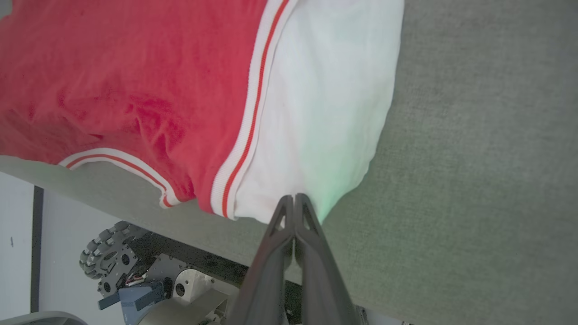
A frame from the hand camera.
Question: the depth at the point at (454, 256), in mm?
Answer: 128 mm

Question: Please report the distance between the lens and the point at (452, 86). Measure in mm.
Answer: 121 mm

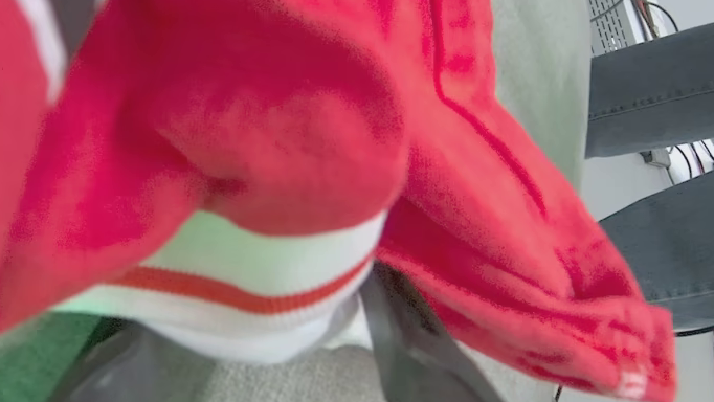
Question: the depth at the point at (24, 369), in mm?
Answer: 82 mm

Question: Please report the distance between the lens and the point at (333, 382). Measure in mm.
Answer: 134 mm

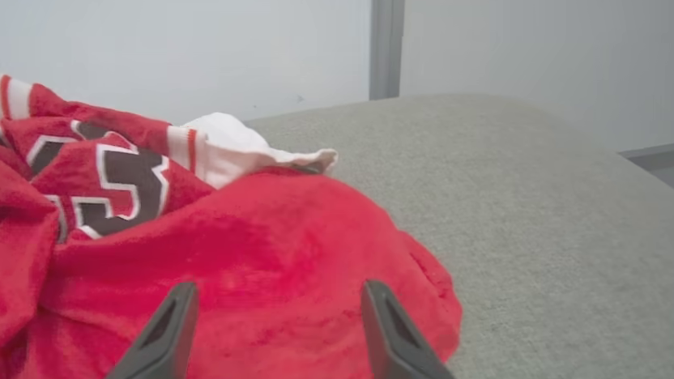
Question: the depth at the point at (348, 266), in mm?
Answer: 185 mm

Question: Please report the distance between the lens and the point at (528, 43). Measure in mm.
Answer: 716 mm

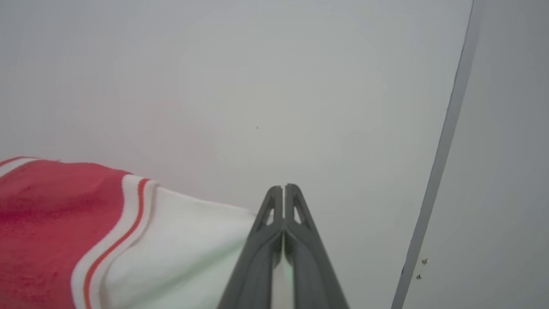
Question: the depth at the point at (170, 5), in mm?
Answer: 316 mm

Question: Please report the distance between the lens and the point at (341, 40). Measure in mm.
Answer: 340 mm

